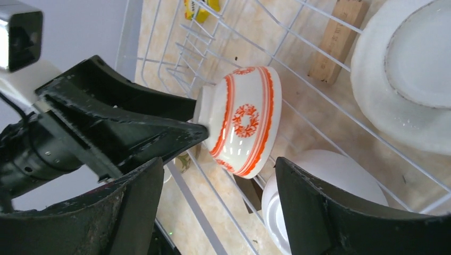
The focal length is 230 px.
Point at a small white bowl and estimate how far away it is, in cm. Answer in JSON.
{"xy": [239, 105], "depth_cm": 18.4}
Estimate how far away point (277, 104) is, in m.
0.183
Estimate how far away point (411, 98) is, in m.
0.117
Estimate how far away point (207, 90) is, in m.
0.207
